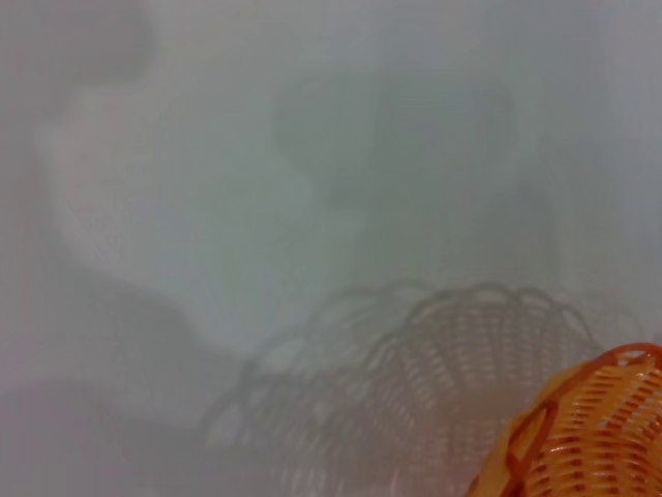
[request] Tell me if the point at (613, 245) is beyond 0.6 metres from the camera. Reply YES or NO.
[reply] NO
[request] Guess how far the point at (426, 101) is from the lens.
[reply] 0.252 metres
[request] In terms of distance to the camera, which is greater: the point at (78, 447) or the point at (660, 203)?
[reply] the point at (660, 203)
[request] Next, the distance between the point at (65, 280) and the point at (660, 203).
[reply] 0.319 metres
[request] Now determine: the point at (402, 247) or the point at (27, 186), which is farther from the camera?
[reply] the point at (402, 247)
